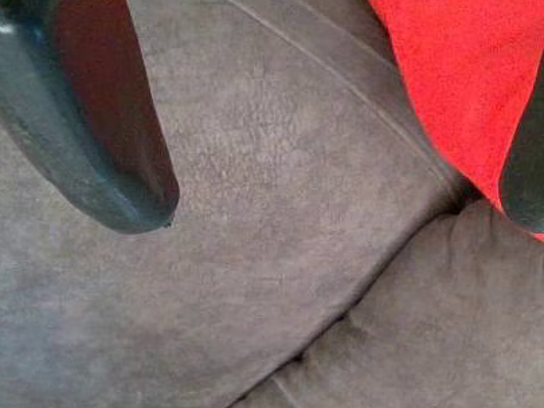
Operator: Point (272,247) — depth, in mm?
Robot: Point (272,247) sits about 357 millimeters away.
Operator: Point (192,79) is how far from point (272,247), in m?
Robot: Straight line: 0.12 meters.
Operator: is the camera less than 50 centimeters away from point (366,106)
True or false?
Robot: true
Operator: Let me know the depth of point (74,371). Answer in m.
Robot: 0.43 meters from the camera.
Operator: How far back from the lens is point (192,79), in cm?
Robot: That's 30 centimeters.
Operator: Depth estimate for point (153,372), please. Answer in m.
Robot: I'd say 0.43 meters.
